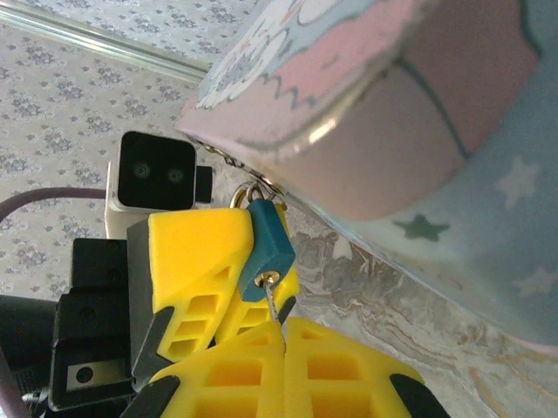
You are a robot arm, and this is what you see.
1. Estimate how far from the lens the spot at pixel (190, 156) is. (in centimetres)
19.6cm.
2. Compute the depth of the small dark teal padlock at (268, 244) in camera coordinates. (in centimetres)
10.3cm.
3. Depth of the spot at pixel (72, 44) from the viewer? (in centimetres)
72.2cm.
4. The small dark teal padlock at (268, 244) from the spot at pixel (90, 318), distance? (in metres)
0.093m.
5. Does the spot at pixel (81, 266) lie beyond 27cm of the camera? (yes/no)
No.
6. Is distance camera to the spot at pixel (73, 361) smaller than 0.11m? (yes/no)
No.
